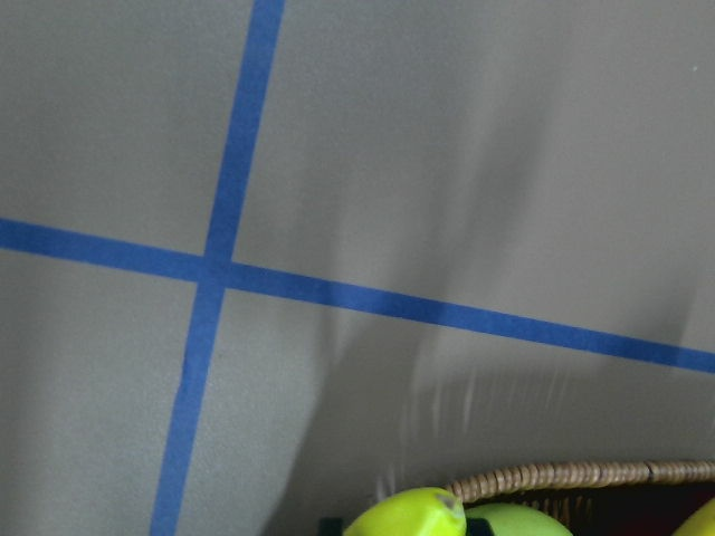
(1) Q: distance between the spot at pixel (x=472, y=187) and the wicker basket at (x=559, y=478)? (in cm)
Solution: 11.3
(2) Which one's nearer, the spot at pixel (x=86, y=54) or the spot at pixel (x=442, y=72)?
Solution: spot at pixel (x=86, y=54)
(3) Let me check the distance from the spot at pixel (x=292, y=175) to the spot at pixel (x=86, y=54). (in cm)
Solution: 7.5
